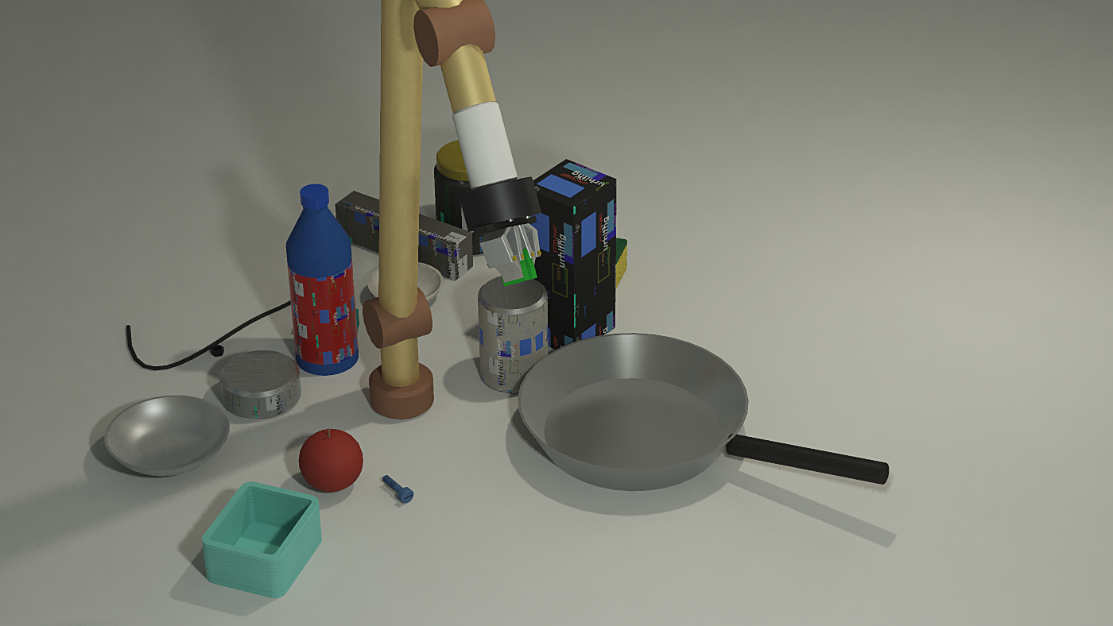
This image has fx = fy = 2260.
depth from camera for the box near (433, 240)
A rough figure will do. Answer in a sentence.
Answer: In this image, the depth of the box near (433, 240) is roughly 261 centimeters.
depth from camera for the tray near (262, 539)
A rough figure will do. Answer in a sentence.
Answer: In this image, the depth of the tray near (262, 539) is roughly 224 centimeters.
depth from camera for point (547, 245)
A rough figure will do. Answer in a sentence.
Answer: In this image, the depth of point (547, 245) is roughly 243 centimeters.
